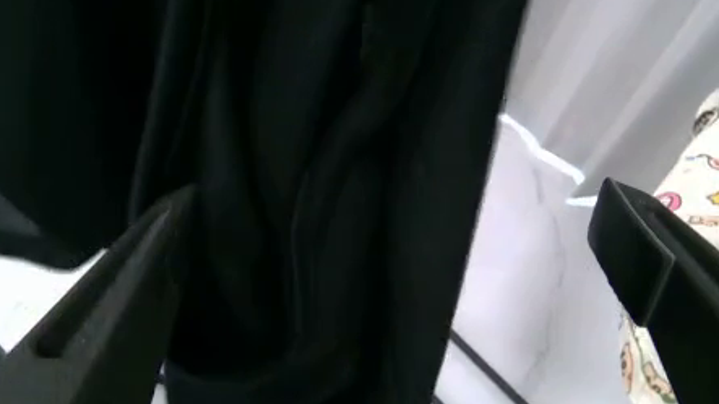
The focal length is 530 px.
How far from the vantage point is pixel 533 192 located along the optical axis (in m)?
1.489

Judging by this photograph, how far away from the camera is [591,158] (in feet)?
4.905

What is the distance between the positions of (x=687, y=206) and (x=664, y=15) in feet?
2.756

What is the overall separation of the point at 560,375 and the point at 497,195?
0.502 metres

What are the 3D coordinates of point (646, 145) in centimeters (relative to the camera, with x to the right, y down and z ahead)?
(74.2, -14.8, 135.5)

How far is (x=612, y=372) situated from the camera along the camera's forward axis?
1193mm

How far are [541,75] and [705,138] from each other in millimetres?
969

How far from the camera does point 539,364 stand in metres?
1.189

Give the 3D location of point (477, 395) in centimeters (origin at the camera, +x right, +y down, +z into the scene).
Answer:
(25.4, 41.7, 112.5)

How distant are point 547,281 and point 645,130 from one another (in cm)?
46.0

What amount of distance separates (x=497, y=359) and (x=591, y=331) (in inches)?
10.36

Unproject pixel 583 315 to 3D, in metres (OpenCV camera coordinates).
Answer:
(0.548, 0.278, 1.280)

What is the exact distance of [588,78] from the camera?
1.383 metres

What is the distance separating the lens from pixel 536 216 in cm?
144.0

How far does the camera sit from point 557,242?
1.399 metres

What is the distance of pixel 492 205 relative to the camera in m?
1.432

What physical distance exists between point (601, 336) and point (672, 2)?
78.0 cm

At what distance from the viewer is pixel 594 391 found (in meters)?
1.171
